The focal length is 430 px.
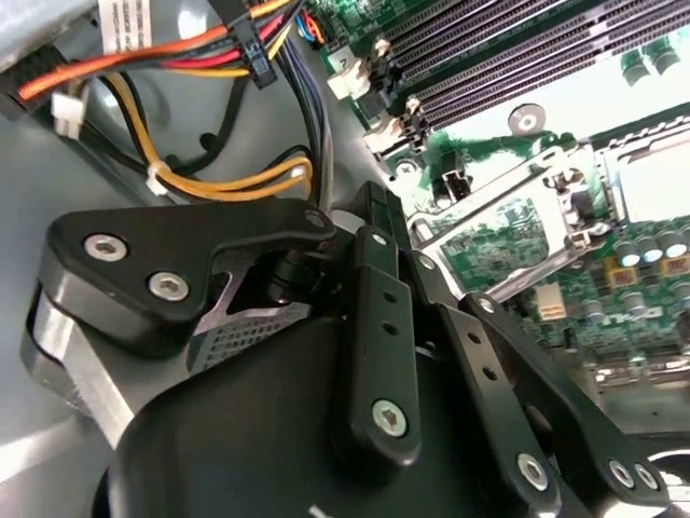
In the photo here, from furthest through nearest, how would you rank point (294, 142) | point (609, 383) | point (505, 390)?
point (609, 383), point (294, 142), point (505, 390)

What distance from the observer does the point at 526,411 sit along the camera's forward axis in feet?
0.339

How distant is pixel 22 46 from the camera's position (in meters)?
0.103

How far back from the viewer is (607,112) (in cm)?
13.3

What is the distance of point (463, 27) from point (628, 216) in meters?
0.094

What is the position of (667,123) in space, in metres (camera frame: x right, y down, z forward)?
(0.099, -0.041, 0.129)

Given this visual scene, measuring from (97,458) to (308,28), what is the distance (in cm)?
15.6

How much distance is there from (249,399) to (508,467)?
4.2 centimetres

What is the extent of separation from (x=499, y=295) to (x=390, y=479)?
4.93 inches

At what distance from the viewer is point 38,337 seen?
0.252 ft

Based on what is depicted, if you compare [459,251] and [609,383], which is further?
[609,383]

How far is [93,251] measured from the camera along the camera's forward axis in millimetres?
72

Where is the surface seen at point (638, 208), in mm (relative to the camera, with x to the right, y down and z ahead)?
(104, -17, 149)

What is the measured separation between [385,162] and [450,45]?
0.159 ft

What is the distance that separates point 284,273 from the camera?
0.372ft

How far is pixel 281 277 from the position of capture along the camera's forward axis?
11.3cm

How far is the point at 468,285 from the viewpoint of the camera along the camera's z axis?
0.668 ft

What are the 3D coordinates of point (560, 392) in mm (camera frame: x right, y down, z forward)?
(51, 32, 99)

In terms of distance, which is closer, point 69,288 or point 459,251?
point 69,288

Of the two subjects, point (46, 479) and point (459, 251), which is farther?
point (459, 251)

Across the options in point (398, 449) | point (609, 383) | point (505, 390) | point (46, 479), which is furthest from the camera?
point (609, 383)

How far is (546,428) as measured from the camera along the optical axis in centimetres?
9.8

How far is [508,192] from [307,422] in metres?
0.118
